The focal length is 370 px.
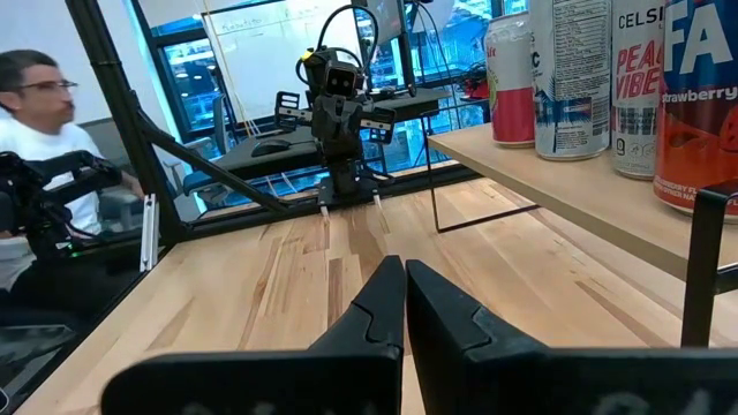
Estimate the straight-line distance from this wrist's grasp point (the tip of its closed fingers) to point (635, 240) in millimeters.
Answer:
139

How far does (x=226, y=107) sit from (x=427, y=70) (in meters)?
1.90

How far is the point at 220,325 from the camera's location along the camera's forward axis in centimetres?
44.4

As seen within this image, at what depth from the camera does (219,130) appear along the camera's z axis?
3.31 metres

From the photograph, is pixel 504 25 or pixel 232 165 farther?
pixel 232 165

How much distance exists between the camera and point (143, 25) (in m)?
3.36

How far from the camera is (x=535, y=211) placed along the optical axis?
0.58 m

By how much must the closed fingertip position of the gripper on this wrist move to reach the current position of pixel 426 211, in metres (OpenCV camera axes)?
(0.077, -0.012, 0.556)

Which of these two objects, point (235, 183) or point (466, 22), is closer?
point (235, 183)

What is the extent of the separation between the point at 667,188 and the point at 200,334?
18.09 inches

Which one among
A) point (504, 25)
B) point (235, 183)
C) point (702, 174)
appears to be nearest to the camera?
point (702, 174)

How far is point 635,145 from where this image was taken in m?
0.24

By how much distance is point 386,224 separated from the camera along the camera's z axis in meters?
0.64

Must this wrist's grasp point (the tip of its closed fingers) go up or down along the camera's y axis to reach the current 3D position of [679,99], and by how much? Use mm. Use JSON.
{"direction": "up", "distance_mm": 68}

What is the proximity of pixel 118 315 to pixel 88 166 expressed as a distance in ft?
1.89

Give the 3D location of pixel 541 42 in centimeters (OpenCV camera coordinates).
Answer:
(12.7, -12.8, 28.6)

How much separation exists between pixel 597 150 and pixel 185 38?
3941 mm

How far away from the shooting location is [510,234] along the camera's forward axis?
522 millimetres

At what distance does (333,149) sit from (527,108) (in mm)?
441

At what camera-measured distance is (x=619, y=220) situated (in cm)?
19.9

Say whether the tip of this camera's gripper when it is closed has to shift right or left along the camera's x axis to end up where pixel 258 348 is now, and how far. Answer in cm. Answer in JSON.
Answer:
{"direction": "left", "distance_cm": 13.4}

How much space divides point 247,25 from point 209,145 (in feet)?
3.67

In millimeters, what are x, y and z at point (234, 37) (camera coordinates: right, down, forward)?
(-1255, -1506, 3280)

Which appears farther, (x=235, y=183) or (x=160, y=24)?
(x=160, y=24)

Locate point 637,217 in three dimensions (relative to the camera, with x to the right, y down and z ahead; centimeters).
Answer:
(13.8, 0.5, 19.7)

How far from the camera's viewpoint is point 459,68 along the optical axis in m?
3.44

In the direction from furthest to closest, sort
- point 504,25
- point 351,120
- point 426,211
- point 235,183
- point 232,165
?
point 232,165 > point 235,183 > point 426,211 > point 351,120 > point 504,25
